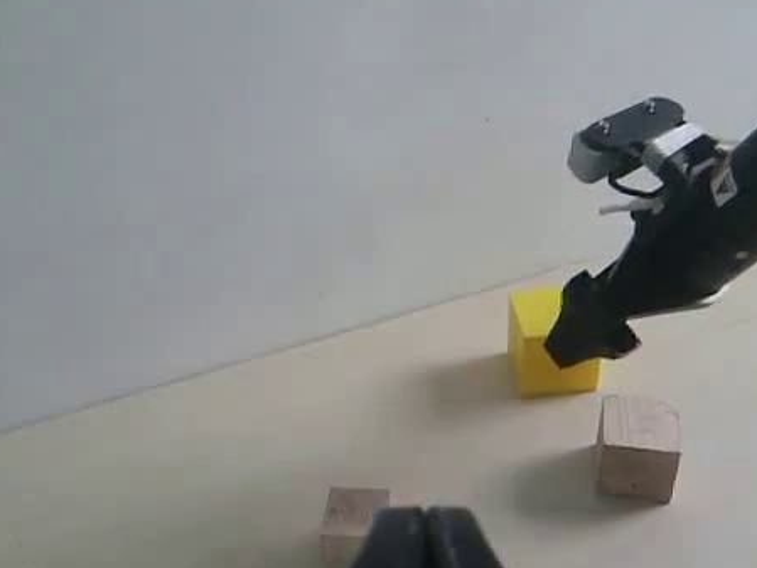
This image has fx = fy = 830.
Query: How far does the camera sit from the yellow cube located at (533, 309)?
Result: ~639 millimetres
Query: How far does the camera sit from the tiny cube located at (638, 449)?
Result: ~534 millimetres
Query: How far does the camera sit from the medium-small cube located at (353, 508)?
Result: ~512 millimetres
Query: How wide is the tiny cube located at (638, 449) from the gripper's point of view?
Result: ~51 millimetres
